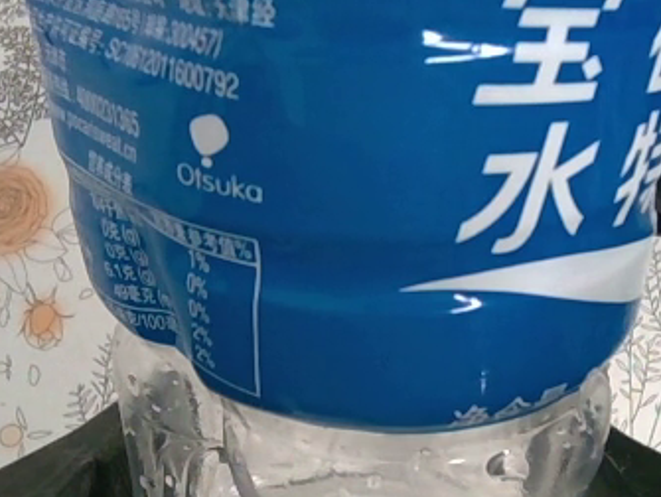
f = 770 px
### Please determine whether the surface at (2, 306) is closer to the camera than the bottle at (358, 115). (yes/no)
no

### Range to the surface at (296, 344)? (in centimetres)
Close to 6.4 centimeters.

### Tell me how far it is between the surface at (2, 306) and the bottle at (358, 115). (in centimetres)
Just about 30.9 centimeters.

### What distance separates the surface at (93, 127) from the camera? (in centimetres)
Around 6.8 centimeters.

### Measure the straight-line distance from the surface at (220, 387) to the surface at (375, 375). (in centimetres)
The distance is about 1.6 centimeters.

